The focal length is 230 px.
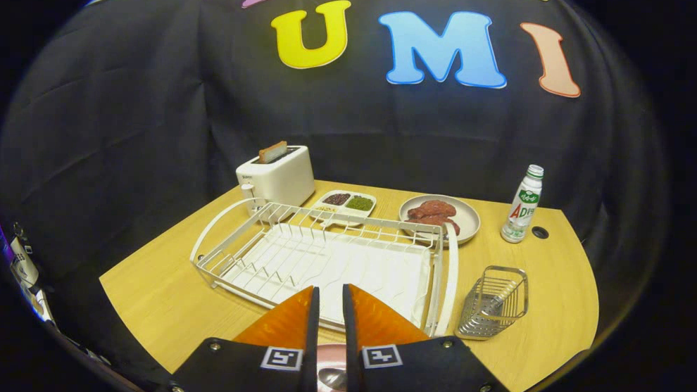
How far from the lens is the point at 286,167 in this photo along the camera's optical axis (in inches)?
22.44

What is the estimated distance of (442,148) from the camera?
0.63 metres

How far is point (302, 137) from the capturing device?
31.33 inches

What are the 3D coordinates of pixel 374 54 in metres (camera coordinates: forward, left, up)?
(0.564, -0.087, 0.483)

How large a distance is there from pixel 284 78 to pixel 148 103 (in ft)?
1.77

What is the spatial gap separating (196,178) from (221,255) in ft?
2.01

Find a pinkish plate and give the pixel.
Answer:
[331,385]

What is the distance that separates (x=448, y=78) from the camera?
52.0cm

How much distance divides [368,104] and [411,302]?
61.6 cm

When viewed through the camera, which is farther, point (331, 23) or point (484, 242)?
point (331, 23)

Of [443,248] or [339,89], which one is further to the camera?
[339,89]

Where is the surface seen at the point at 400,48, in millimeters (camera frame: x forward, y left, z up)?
(524, -161, 489)

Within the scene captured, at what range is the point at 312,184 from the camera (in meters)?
0.72

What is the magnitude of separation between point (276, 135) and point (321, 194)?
33.6 cm

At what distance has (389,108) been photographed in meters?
0.64

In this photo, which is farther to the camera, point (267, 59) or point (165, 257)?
point (267, 59)

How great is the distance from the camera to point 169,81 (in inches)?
22.88

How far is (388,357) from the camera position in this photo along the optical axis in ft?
0.21
